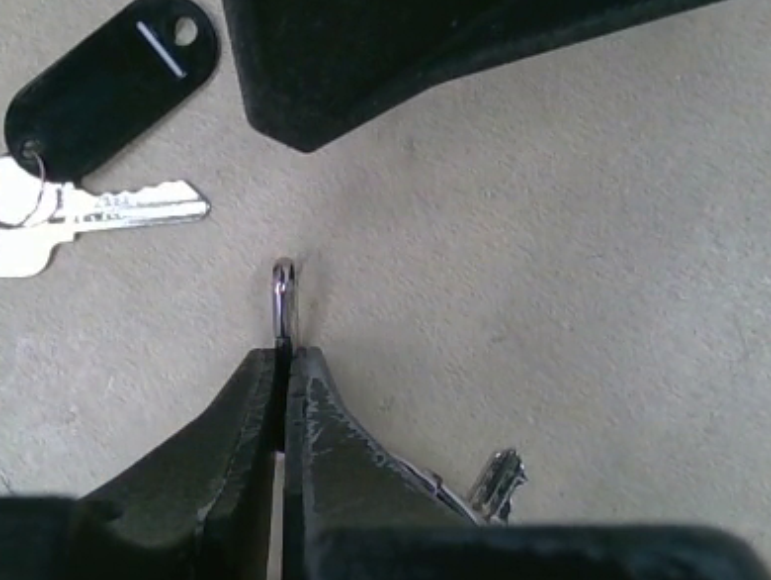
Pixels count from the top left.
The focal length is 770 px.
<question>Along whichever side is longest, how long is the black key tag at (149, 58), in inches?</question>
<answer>around 1.9 in</answer>
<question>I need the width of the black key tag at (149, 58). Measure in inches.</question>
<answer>around 0.9 in</answer>
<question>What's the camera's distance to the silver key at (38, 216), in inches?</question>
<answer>around 6.3 in</answer>
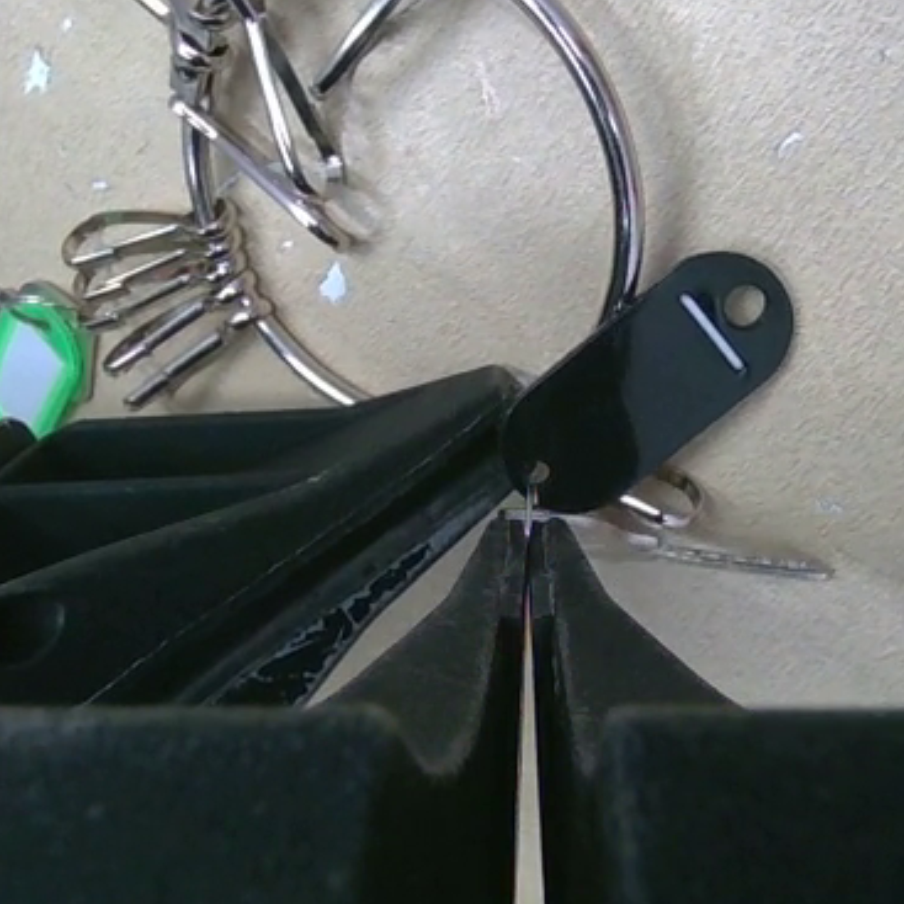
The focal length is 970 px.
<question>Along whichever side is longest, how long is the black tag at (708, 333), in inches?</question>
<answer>around 2.0 in</answer>
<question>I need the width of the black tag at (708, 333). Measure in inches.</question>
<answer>around 0.8 in</answer>
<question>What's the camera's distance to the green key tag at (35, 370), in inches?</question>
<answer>around 8.2 in</answer>
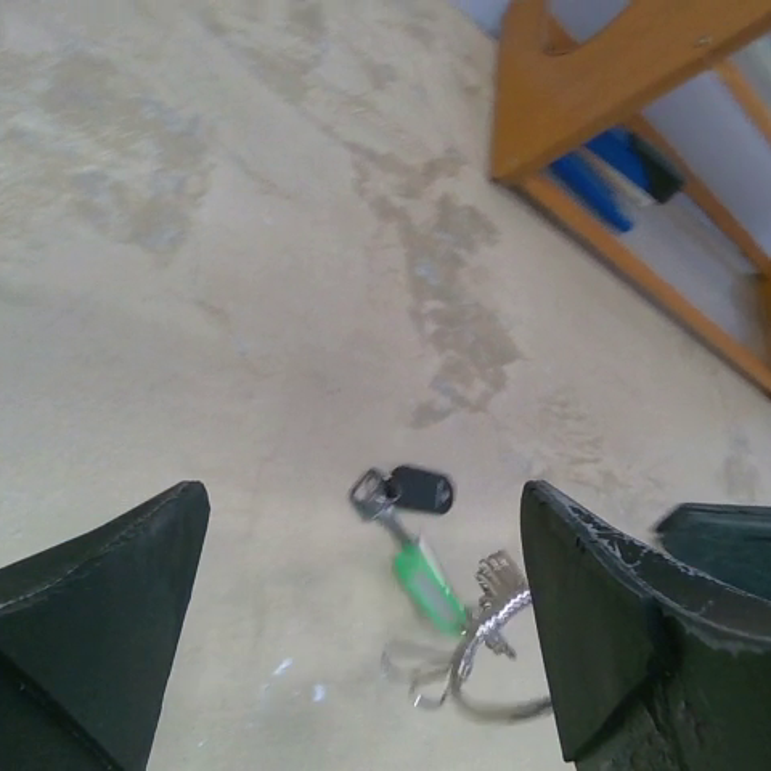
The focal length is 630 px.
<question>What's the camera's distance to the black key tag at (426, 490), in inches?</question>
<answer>around 12.9 in</answer>
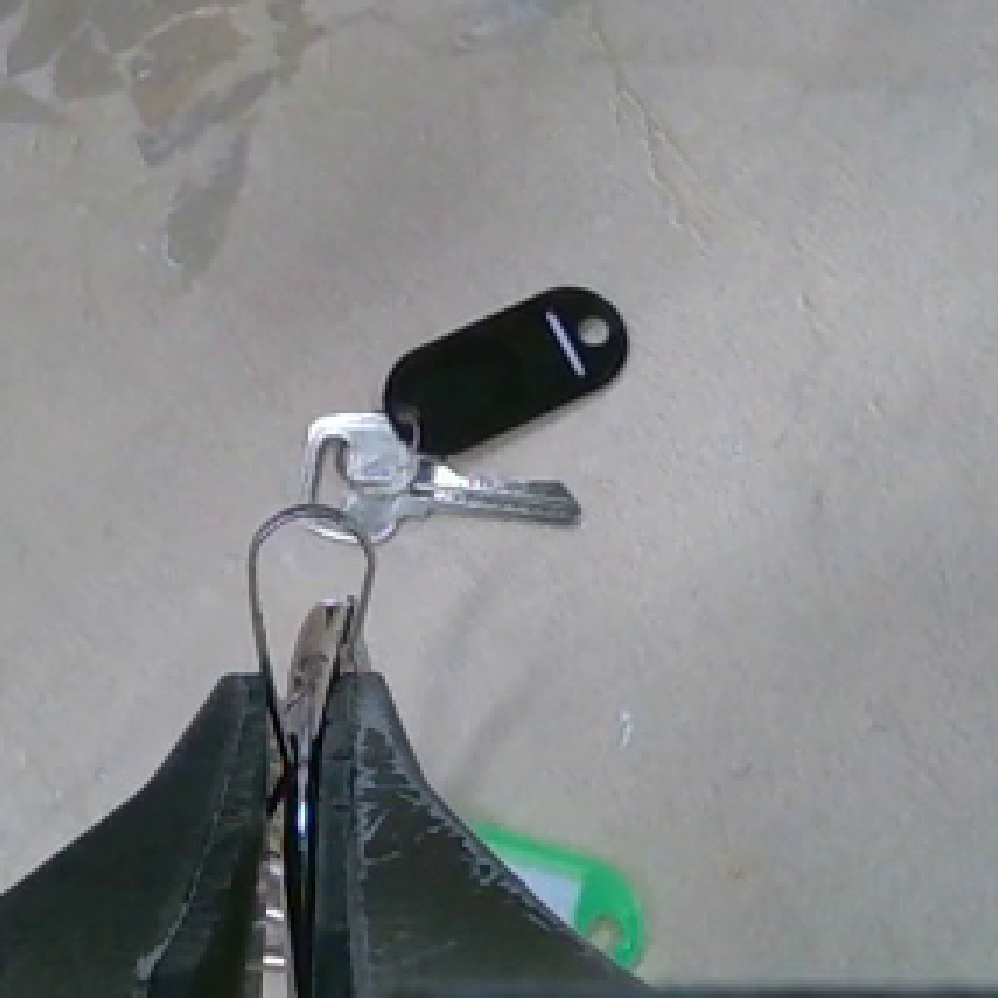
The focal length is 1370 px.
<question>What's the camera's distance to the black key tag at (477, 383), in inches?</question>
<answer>around 10.2 in</answer>
